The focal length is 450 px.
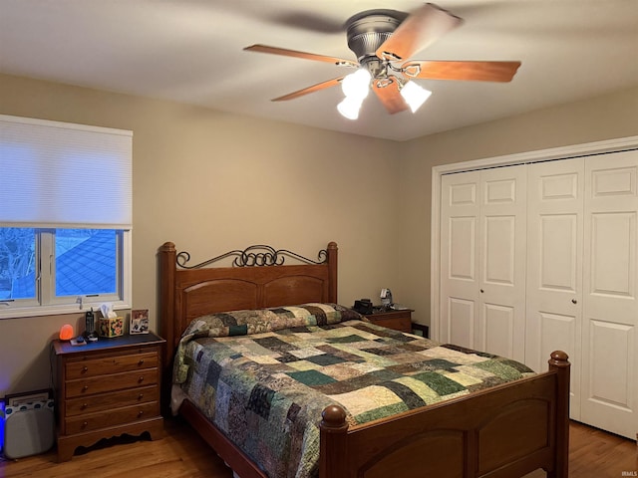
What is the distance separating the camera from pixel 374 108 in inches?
144

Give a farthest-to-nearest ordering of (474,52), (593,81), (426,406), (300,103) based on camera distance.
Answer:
1. (300,103)
2. (593,81)
3. (474,52)
4. (426,406)

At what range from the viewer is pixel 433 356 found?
2799mm

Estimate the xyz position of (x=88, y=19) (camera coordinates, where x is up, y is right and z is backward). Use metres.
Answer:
(1.07, -1.12, -2.21)

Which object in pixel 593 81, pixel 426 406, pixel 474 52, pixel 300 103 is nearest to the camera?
pixel 426 406

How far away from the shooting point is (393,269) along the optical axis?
4.93 meters

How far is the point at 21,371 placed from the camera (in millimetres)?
3045

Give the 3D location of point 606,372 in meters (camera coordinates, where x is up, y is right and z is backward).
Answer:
(-0.98, 2.11, -3.33)

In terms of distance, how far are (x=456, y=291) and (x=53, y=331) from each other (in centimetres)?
344

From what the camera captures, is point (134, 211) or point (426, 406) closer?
point (426, 406)

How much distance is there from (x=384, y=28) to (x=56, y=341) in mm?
2861

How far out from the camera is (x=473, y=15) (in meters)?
2.12

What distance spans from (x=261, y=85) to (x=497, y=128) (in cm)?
213

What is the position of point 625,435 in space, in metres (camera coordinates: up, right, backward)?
(-1.39, 2.17, -3.22)

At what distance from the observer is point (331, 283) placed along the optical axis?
171 inches

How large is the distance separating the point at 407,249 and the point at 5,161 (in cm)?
361

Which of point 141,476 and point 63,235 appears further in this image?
point 63,235

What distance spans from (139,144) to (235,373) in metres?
1.94

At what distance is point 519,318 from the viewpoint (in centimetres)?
388

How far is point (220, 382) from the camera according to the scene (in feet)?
8.71

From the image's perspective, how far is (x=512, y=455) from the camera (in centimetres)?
229

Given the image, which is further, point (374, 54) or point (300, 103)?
point (300, 103)

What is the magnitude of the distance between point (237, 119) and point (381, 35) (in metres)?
1.97
